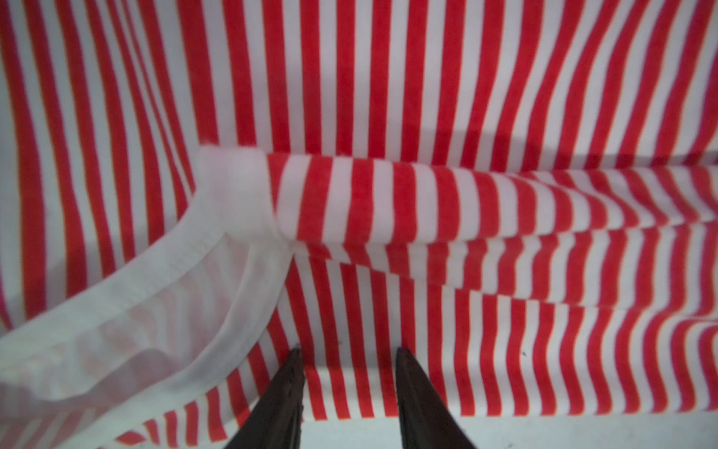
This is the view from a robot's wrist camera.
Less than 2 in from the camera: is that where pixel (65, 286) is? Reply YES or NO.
NO

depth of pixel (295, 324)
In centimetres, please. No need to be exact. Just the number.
9

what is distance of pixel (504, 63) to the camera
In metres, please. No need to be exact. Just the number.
0.07

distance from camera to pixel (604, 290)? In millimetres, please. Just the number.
83

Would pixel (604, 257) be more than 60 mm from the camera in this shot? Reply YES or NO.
YES

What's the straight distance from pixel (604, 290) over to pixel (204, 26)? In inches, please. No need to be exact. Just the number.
6

